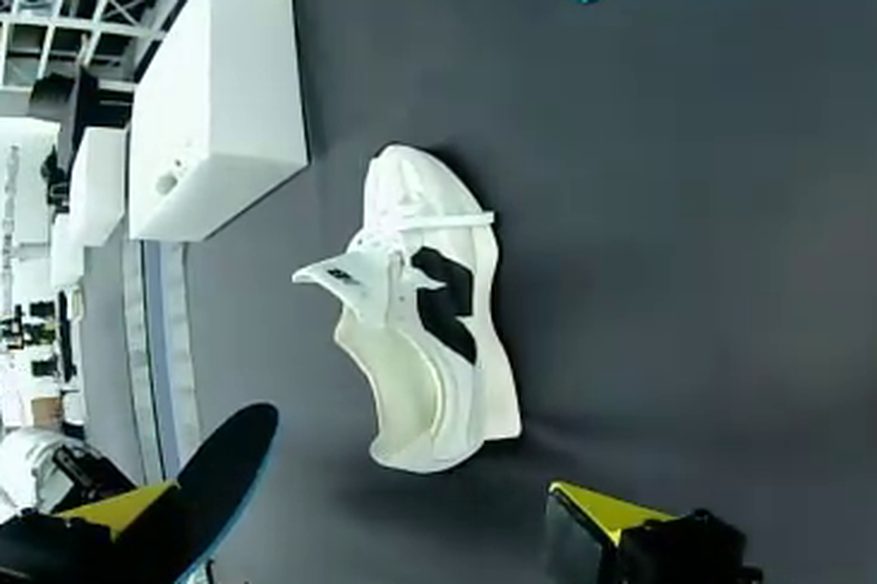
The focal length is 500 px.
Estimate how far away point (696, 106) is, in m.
0.275
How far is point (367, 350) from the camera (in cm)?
40.9
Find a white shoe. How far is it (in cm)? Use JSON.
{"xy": [420, 333], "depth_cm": 36.8}
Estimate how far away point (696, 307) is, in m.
0.289
